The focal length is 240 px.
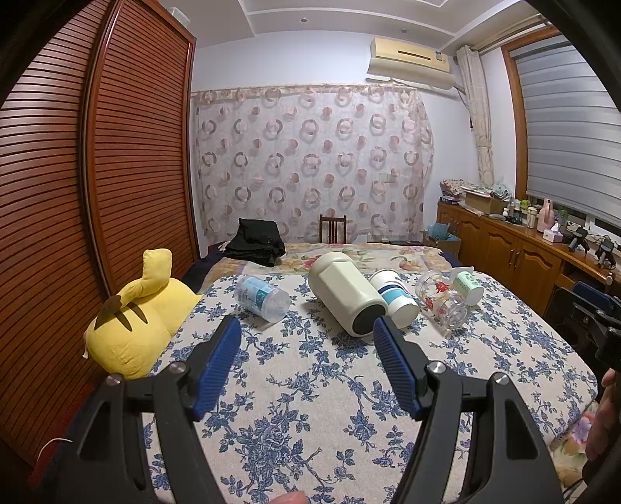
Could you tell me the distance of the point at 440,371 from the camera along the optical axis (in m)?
0.069

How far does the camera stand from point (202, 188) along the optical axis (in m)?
2.054

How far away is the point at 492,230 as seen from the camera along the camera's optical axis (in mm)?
1345

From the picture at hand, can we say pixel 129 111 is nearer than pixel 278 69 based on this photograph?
Yes

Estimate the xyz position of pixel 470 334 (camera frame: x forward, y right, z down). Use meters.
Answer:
(0.302, 0.258, 0.123)

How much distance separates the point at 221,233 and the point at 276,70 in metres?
1.683

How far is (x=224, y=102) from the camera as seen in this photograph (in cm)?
177.0

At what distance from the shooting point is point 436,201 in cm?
212.1

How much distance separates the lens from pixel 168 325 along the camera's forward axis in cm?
54.9

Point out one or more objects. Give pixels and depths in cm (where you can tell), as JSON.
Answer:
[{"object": "chair", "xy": [332, 229], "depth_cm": 219.4}, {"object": "black bag", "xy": [258, 242], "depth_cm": 129.4}, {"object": "green label", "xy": [467, 287], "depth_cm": 36.7}, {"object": "yellow plush toy", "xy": [136, 314], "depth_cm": 49.2}, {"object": "clear plastic bottle", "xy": [262, 297]}, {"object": "flowered glass", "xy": [442, 301]}]

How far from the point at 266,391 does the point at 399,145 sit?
224.0 cm

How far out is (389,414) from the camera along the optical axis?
0.654 ft

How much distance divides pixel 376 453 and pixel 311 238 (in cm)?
211.7

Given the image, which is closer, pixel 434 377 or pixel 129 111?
pixel 434 377

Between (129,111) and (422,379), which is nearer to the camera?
(422,379)

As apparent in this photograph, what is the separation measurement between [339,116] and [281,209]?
3.362ft

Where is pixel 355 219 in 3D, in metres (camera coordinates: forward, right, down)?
(2.182, 0.437, -0.355)

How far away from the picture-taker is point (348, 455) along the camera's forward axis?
0.159 metres
